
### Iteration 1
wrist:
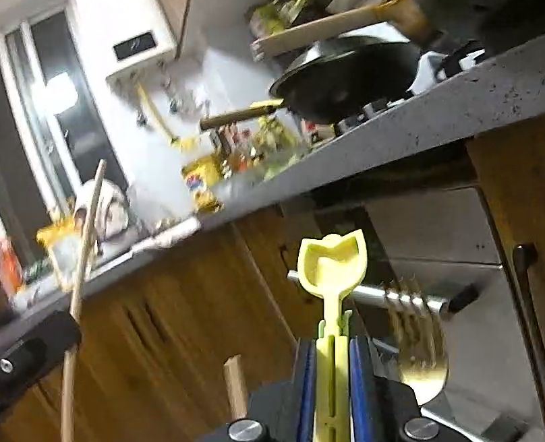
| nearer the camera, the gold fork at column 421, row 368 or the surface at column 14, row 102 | gold fork at column 421, row 368 |
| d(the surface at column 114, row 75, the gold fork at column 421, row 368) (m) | 1.8 |

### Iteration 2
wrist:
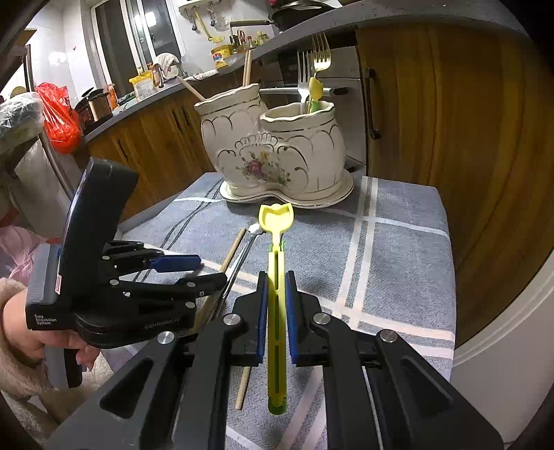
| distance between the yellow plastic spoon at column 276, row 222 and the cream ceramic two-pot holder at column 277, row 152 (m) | 0.1 |
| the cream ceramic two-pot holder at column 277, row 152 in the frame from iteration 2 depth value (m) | 0.2 |
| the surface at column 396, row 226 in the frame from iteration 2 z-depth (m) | 0.2 |
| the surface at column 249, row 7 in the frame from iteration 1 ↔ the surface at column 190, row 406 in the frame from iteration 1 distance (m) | 1.5 |
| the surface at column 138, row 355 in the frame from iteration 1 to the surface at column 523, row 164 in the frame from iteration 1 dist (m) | 1.2 |
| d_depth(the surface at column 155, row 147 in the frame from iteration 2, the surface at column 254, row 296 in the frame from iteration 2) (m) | 1.0 |
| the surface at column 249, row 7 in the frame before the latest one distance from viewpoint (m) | 1.6 |
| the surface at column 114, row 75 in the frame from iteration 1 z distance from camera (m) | 1.7 |
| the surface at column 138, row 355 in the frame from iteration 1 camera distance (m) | 1.2 |
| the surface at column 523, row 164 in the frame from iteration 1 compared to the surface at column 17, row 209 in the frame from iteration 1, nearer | surface at column 523, row 164 in the frame from iteration 1 |
